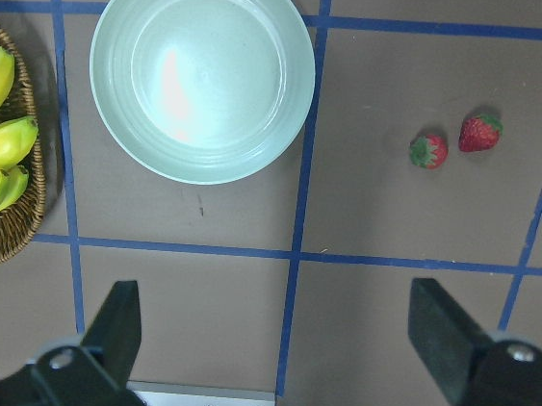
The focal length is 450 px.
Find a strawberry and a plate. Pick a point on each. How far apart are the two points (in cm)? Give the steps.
Strawberry: at (480, 130), depth ≈ 39.8 cm
Plate: at (202, 65), depth ≈ 40.7 cm
Offset across the image ≈ 25.4 cm
Depth offset = 40.7 − 39.8 = 0.9 cm
Distance = √(offset across the image² + depth offset²) = √(25.4² + 0.9²) = 25.4 cm
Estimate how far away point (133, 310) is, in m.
0.136
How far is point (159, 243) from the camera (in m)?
0.479
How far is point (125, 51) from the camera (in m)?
0.400
